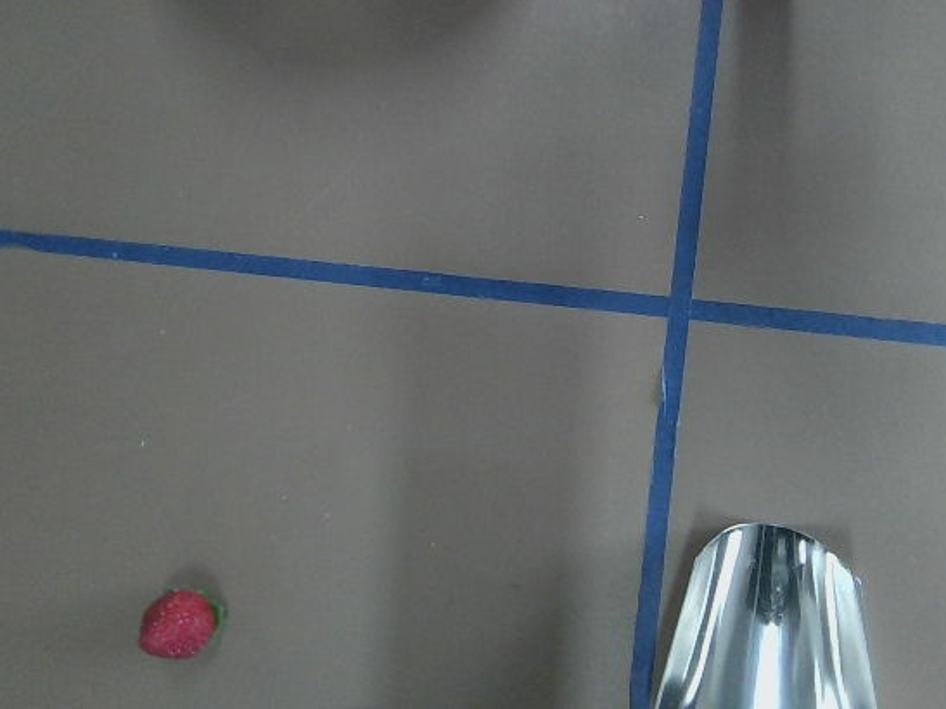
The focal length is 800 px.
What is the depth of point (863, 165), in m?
0.370
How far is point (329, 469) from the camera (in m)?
0.389
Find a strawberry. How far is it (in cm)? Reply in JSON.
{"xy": [182, 621], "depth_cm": 36.9}
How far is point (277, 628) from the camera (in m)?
0.387
